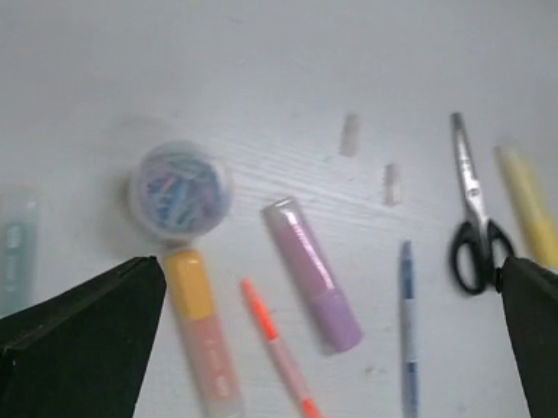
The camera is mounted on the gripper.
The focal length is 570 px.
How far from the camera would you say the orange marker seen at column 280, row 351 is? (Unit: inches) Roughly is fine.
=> 16
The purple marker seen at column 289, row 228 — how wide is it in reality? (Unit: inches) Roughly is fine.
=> 1
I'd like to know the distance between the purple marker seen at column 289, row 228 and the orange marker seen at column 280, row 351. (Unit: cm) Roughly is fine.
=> 9
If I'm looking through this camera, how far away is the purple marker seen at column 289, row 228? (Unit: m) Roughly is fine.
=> 0.41
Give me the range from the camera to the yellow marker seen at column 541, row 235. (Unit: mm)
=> 498
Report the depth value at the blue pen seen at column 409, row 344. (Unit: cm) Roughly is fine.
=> 44
